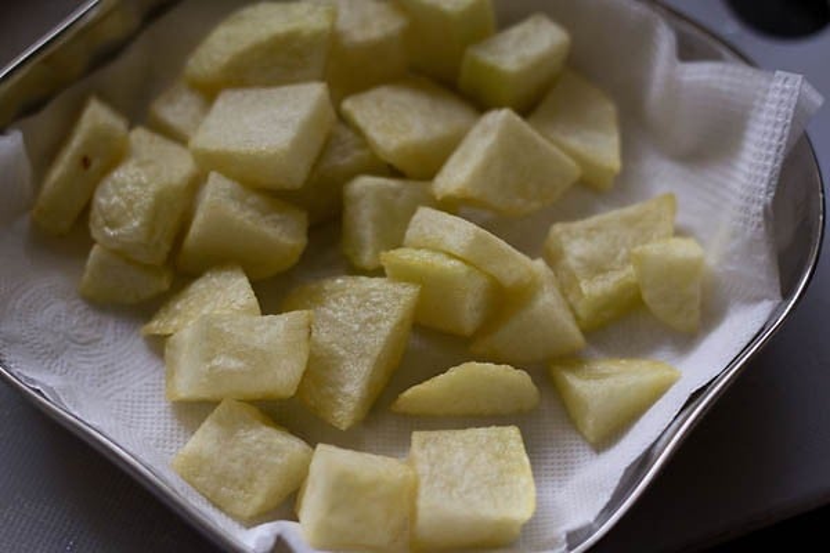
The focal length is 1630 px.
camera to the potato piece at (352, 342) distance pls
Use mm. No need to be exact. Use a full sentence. Along the camera's viewing axis, the potato piece at (352, 342) is 356 millimetres out.
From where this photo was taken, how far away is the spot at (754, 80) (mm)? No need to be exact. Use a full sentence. The camera is separated from the spot at (754, 80) by 383 millimetres.
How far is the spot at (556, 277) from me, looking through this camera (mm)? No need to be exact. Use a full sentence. In this image, the depth of the spot at (556, 277) is roughly 380 millimetres.
